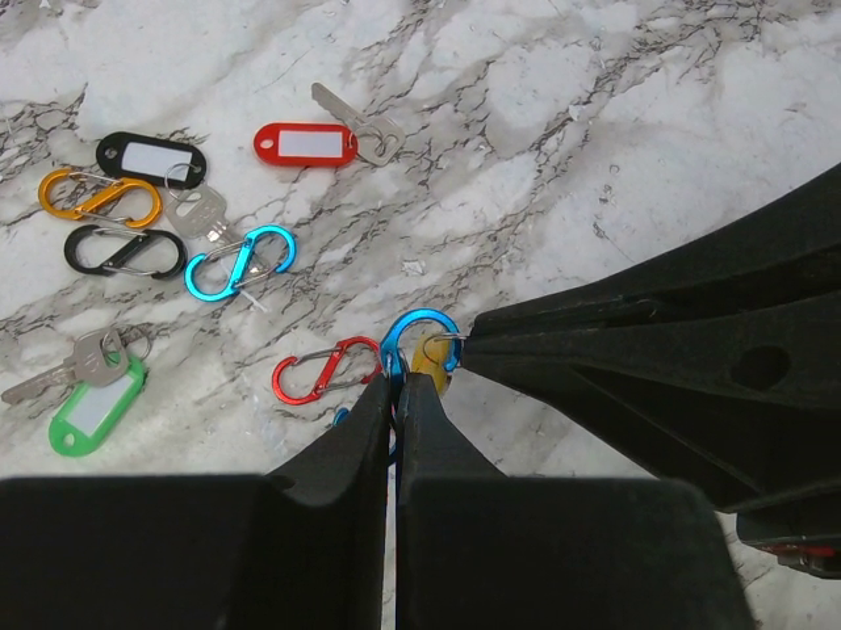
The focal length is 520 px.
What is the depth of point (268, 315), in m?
0.24
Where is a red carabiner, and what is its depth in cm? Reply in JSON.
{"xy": [322, 386], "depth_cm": 23.2}
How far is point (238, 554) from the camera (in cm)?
3.0
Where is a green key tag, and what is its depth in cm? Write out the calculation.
Pixel: (92, 412)
Endpoints: (58, 453), (133, 357)
Size in the image = √((133 − 58)² + (453 − 357)²) = 122 px
Physical size ≈ 4.9 cm
Depth = focal length × physical size / size in the image = 520 × 4.9 / 122 = 20.9 cm
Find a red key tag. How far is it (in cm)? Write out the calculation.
Pixel: (281, 143)
Endpoints: (254, 144), (356, 144)
Size in the image = 356 − 254 = 102 px
Physical size ≈ 4.8 cm
Depth = focal length × physical size / size in the image = 520 × 4.8 / 102 = 24.5 cm
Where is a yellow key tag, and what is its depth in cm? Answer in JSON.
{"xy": [427, 361], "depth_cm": 15.4}
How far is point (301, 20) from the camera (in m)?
0.26
